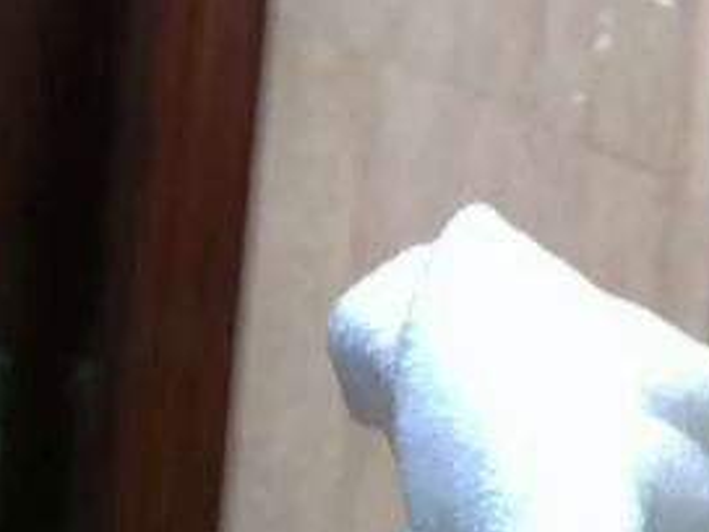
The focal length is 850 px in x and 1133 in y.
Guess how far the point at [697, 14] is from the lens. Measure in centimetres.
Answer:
75.9 cm
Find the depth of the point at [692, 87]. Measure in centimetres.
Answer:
74.9 cm
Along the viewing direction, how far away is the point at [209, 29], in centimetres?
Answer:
49.8 cm
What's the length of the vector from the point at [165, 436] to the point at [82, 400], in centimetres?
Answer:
5.4 cm
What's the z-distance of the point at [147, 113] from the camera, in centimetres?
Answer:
49.1 cm
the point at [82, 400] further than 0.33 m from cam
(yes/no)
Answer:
Yes
